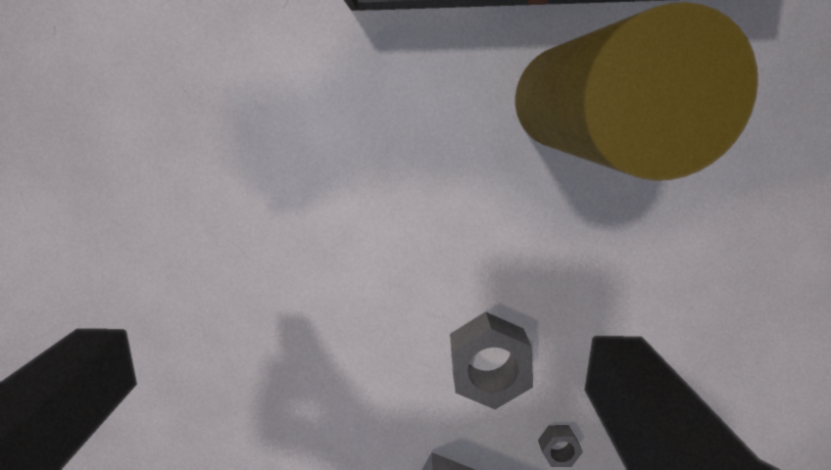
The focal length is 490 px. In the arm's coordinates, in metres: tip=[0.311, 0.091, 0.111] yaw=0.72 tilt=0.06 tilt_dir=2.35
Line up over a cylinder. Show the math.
Cylinder: pixel (644, 92)
Going straight down, the gripper lands at: (384, 251)
Gap right in the image: about 0.051 m
Gap up in the image: about 0.050 m
Image right, in the arm's axes = (cos(yaw), sin(yaw)) = (cos(0.72), sin(0.72)) = (0.752, 0.659)
Image up, in the arm's axes = (-sin(yaw), cos(yaw)) = (-0.659, 0.752)
Move = gap right * image right + gap up * image up = 0.051 * (0.752, 0.659) + 0.050 * (-0.659, 0.752) = (0.005, 0.071) m
Goal = tip + move = (0.311, 0.091) + (0.005, 0.071) = (0.316, 0.162) m
Length of the move = sqrt(0.005^2 + 0.071^2) = 0.071 m
Already lined up (within 0.02 m)? 0.071 >= 0.02, so no
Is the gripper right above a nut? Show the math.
Nut: pixel (500, 378)
Going straight down, the gripper lands at: (384, 251)
Gap right in the image: about 0.040 m
Gap up in the image: about -0.043 m
Image right, in the arm's axes = (cos(yaw), sin(yaw)) = (cos(0.72), sin(0.72)) = (0.752, 0.659)
Image up, in the arm's axes = (-sin(yaw), cos(yaw)) = (-0.659, 0.752)
Move = gap right * image right + gap up * image up = 0.040 * (0.752, 0.659) + (-0.043) * (-0.659, 0.752) = (0.058, -0.006) m
Goal = tip + move = (0.311, 0.091) + (0.058, -0.006) = (0.369, 0.085) m
Length of the move = sqrt(0.058^2 + (-0.006)^2) = 0.058 m
Lined up (within 0.02 m)? 0.058 >= 0.02, so no
